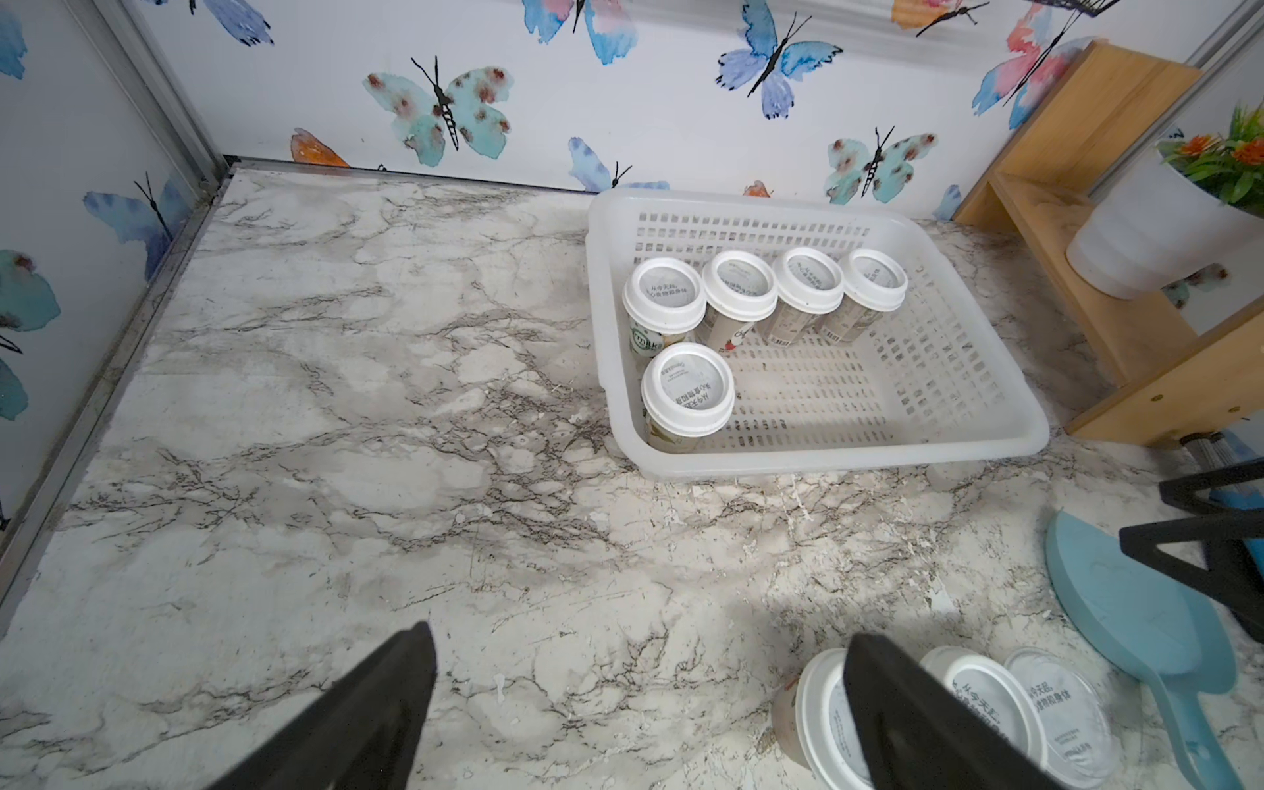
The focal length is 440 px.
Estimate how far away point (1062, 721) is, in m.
0.274
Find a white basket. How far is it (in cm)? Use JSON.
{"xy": [910, 396], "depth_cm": 42.0}
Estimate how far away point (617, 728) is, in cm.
28.4
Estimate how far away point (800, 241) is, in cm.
45.7
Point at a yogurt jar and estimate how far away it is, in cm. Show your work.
Location: (686, 382)
Endpoints: (642, 402), (734, 391)
Apparent size = √((734 - 642)² + (402 - 391)²) = 93 px
Physical size ≈ 6.6 cm
Depth = focal length × physical size / apparent size = 440 × 6.6 / 93 = 31.2 cm
